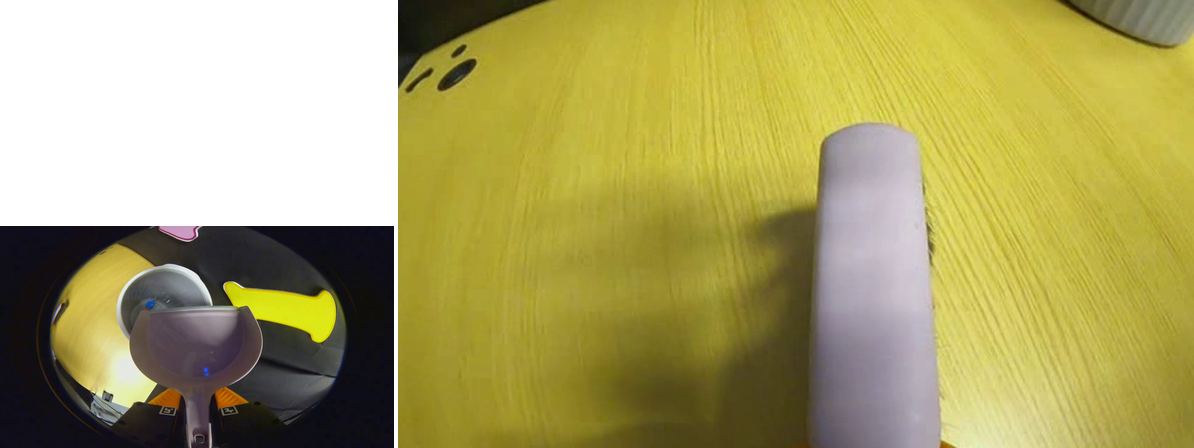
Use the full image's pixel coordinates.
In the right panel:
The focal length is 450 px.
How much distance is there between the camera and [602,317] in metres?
0.190

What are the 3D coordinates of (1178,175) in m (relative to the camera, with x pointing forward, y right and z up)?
(0.210, 0.245, 0.041)

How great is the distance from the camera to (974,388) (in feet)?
0.535

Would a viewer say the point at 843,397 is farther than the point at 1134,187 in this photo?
No

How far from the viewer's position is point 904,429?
0.083 m

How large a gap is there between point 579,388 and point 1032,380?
0.202 metres

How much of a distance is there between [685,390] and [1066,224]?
0.671 feet

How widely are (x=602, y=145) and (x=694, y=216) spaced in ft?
0.278

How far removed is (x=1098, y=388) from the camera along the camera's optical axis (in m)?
0.155

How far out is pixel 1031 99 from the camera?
0.247m

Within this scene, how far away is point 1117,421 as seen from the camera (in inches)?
5.73

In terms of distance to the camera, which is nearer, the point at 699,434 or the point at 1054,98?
the point at 699,434

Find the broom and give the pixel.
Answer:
(873, 289)

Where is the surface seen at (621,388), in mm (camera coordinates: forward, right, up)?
(174, -79, -80)

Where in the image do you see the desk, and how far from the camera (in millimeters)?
[564,219], 216 millimeters

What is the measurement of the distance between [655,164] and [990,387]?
0.676 ft

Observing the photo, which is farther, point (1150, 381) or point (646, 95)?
point (646, 95)

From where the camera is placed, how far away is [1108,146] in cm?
22.4

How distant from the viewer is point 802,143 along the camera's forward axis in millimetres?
231
